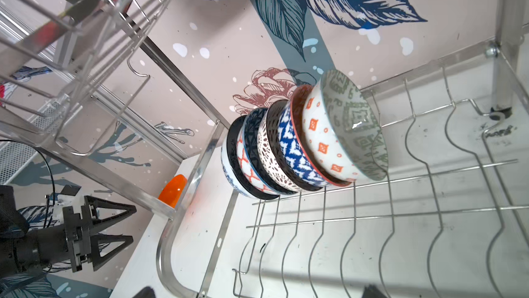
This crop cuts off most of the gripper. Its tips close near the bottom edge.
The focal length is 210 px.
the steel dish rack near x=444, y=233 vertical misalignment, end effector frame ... down by 5 cm
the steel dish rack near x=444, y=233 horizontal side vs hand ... right
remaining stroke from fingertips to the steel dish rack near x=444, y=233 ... 10 cm
